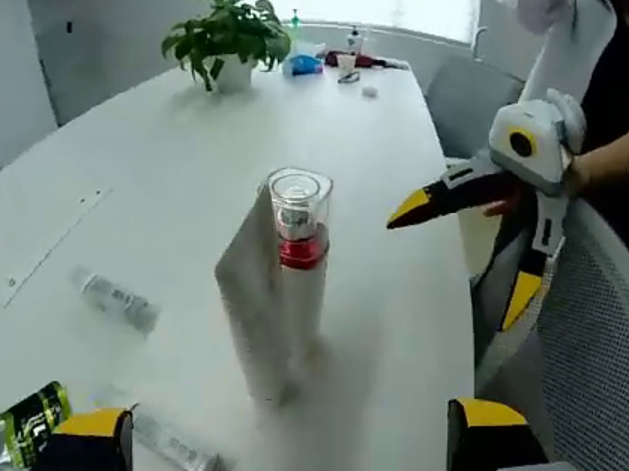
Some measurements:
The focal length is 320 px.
Where along the depth axis is the point at x=38, y=123, counting from the camera? Measure in cm.
Somewhere near 185.8 cm.
Give the depth of the point at x=32, y=284 relative to the camera. Measure in cm.
Looks like 30.8 cm.
I'd like the distance from the camera to the point at x=533, y=200. Measure in cm.
24.9 cm from the camera.
